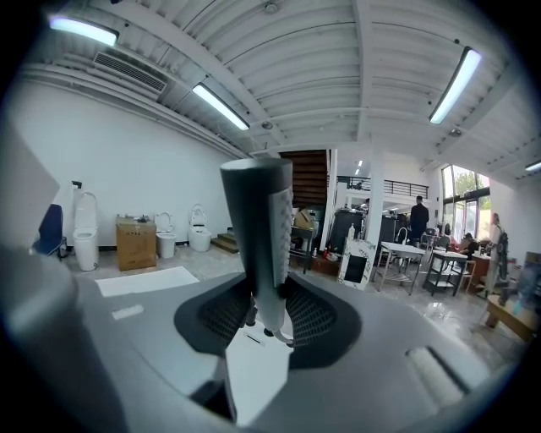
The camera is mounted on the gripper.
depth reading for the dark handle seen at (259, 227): 0.06 m
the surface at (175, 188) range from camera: 2.37 m
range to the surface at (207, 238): 2.66 m
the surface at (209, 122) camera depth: 2.40 m
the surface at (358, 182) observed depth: 7.21 m
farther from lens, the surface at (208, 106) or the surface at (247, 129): the surface at (247, 129)
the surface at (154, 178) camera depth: 1.94 m
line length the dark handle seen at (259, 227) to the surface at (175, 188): 3.12 m
